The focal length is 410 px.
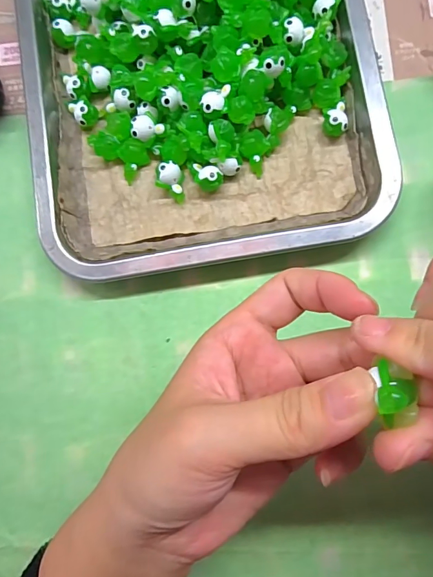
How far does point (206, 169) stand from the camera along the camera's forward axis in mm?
242

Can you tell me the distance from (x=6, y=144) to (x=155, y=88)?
109 mm

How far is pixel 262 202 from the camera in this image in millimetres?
251

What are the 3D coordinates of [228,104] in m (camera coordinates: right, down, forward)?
(0.007, -0.105, 0.232)

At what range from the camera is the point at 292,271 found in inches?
6.51

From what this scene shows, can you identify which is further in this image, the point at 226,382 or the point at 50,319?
the point at 50,319

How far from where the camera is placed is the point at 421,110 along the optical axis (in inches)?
9.92

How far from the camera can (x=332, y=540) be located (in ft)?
0.744

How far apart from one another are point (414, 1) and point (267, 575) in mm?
362

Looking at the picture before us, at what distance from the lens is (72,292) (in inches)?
10.04

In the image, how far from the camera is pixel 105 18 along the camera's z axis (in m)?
0.255

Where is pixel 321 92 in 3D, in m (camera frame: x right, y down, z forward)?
(0.062, -0.117, 0.242)

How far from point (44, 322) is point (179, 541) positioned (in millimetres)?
156

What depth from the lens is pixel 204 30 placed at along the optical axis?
0.242 meters

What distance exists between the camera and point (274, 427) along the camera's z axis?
0.124 m

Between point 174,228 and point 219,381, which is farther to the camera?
point 174,228

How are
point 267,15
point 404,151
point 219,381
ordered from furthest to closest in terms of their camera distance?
point 404,151, point 267,15, point 219,381

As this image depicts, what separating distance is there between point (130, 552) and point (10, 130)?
255 millimetres

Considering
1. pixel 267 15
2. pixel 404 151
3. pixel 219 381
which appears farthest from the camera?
pixel 404 151

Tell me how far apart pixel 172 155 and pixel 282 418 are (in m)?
0.179

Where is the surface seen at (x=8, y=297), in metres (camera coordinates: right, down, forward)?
(-0.129, 0.006, 0.257)

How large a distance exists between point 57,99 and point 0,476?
23.4cm

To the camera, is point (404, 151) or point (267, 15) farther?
point (404, 151)
